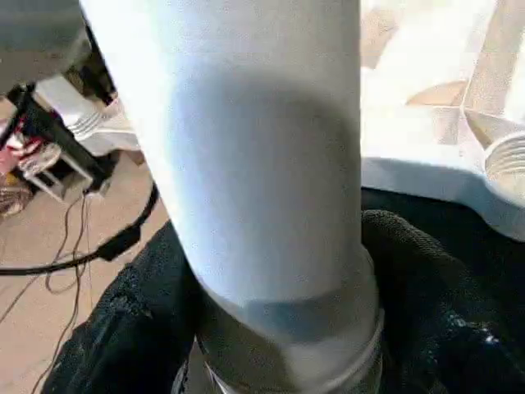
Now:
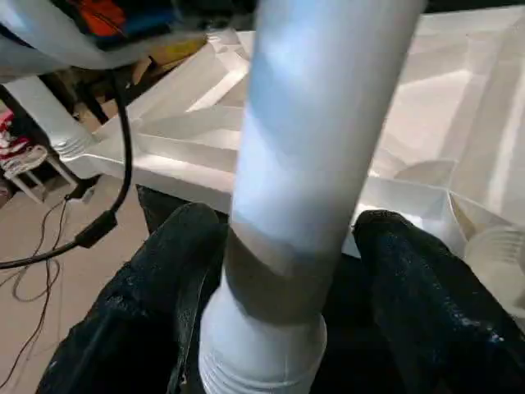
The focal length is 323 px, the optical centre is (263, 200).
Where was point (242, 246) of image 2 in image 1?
on the gripper
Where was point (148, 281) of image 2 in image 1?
on the gripper
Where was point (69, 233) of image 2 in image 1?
[91, 226]
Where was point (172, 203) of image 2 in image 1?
hidden
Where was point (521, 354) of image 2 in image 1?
on the gripper
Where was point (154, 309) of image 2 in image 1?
on the gripper
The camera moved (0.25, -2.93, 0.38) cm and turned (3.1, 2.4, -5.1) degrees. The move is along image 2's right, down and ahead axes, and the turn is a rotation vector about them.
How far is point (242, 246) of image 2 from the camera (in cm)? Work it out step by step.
In image 1: it moves with the camera, so can't triangulate
Depth by eye ≈ 8.3 cm
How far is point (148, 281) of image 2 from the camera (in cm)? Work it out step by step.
In image 1: it moves with the camera, so can't triangulate
Depth by eye ≈ 6.9 cm
